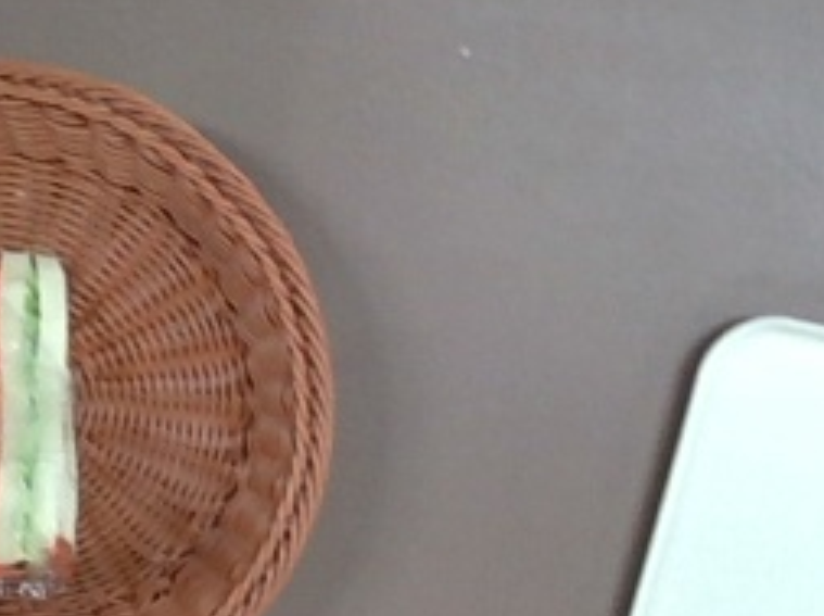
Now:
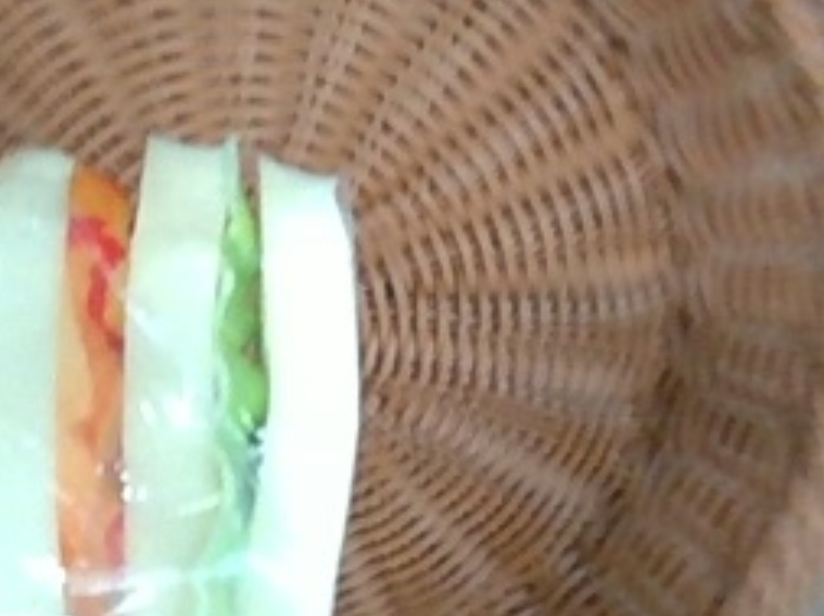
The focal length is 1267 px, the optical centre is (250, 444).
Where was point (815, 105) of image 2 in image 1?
[264, 267]
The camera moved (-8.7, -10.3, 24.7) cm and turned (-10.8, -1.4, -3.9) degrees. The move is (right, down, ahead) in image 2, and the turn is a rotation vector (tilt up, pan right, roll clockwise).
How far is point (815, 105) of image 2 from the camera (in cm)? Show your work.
In image 1: (264, 267)
Lens distortion: small
Corrected for the turn = (264, 267) rotated by (10.8, 1.4, 3.9) degrees = (317, 16)
Disparity in x = 317 - 815 = -498 px
Pixels from centre = 317 - 250 = 67 px
Depth = (focal length * move right - pixels from centre * move ahead) / disparity = (1267 * (-8.7) - 67 * 24.7) / (-498) = (-11022.9 - 1654.9) / (-498) = -12677.8 / (-498) = 25.5 cm
